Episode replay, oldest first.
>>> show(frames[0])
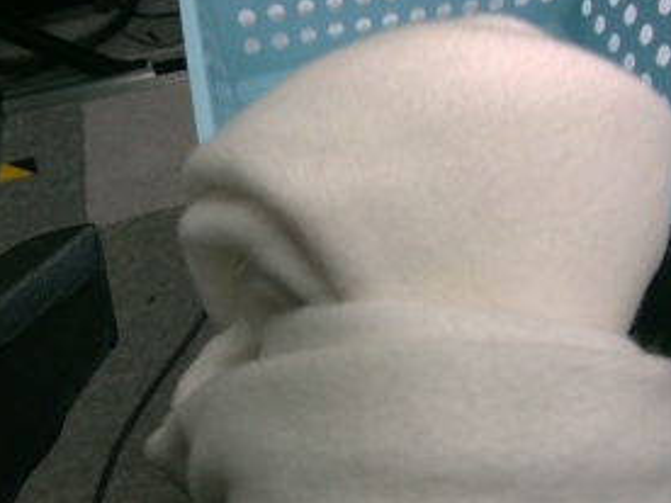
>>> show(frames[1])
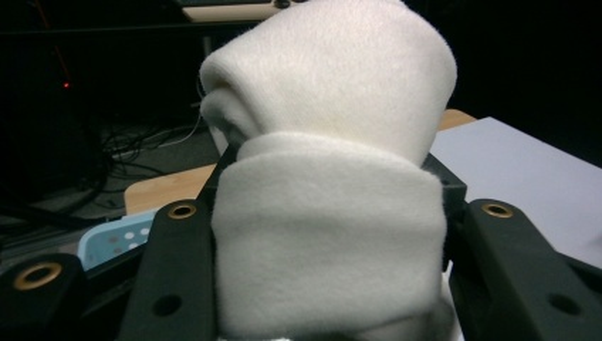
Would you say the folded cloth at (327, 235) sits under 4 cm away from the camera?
No

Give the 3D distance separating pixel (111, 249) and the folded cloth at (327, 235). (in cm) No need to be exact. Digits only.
33

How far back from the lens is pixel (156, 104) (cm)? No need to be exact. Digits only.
193

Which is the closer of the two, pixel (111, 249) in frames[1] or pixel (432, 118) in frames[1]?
pixel (432, 118) in frames[1]

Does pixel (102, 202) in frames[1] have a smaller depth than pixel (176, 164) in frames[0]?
No

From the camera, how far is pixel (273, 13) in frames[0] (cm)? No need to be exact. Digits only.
26

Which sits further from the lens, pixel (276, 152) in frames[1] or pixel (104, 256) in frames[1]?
pixel (104, 256) in frames[1]

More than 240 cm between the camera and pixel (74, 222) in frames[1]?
No

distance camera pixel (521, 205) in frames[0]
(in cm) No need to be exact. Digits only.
6

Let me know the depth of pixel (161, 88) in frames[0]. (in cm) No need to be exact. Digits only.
133

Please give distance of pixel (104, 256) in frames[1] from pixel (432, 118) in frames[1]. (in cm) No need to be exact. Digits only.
35

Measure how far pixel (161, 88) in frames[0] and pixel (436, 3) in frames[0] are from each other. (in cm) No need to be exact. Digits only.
119

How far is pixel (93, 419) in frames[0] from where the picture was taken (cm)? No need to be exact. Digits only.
92

